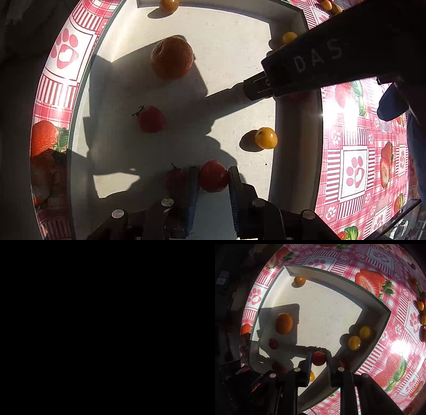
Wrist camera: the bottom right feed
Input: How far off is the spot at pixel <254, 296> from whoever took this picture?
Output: 5.8 inches
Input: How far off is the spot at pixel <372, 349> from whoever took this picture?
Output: 3.2 inches
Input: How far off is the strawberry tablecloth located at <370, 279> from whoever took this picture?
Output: 4.0 inches
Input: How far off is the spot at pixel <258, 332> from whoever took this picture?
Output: 6.6 inches
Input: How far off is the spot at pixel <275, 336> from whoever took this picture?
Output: 6.4 inches
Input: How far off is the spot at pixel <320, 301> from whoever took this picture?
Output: 5.1 inches
